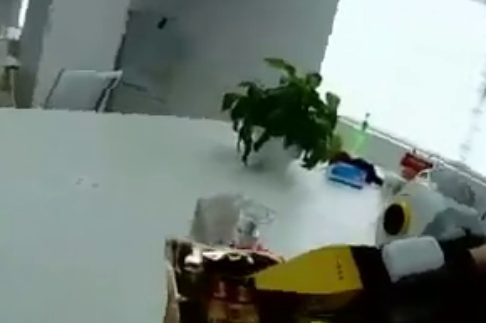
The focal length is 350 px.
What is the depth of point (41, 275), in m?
0.382
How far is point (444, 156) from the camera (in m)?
1.984
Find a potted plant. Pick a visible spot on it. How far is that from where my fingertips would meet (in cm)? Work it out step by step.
Where the fingertips would meet: at (203, 303), depth ~ 12.4 cm
Potted plant: at (282, 123), depth ~ 98.9 cm
Ahead = object depth - fingertip depth = 98.9 - 12.4 = 86.5 cm
Right of the fingertips ~ 20.8 cm
Down from the fingertips ~ -17.6 cm
Straight-line distance = sqrt(ahead**2 + right**2 + down**2) = sqrt(86.5**2 + 20.8**2 + (-17.6)**2) = 90.7 cm
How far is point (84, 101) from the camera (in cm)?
141.4
